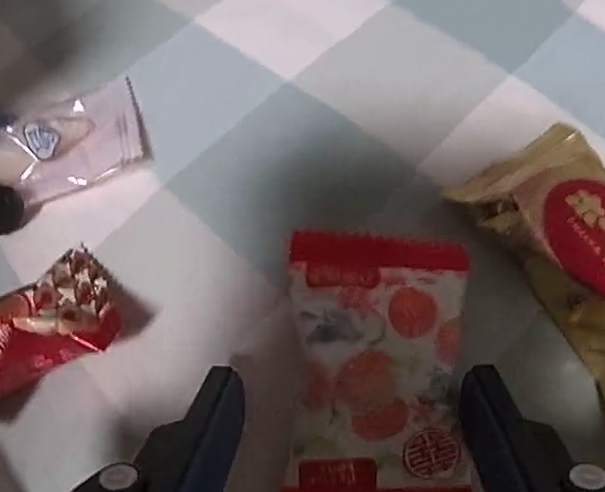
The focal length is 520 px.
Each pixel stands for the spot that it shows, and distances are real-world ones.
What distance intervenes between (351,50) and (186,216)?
3.11 inches

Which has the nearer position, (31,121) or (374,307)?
(374,307)

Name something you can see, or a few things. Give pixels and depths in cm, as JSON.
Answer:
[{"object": "red-and-white packet", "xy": [378, 369], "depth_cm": 11.4}, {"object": "red starred packet", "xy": [26, 338], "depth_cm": 11.6}]

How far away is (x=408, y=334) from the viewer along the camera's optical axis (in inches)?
4.51

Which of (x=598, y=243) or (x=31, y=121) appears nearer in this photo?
(x=598, y=243)

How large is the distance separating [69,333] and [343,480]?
0.074m

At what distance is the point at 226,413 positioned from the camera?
0.104m

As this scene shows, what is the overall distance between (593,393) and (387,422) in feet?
0.182

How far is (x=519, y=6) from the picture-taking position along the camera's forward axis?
17.2 centimetres

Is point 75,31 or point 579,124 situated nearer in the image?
point 579,124

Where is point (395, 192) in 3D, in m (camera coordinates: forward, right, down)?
(0.144, 0.026, -0.015)

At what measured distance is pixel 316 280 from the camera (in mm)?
119

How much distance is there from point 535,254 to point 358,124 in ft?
0.221

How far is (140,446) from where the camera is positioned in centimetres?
12.1

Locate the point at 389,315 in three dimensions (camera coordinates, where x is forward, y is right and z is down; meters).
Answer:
(0.116, 0.020, 0.016)

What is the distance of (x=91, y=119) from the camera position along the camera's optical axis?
16.6 cm

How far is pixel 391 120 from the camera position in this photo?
15.4cm

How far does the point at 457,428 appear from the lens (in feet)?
0.358
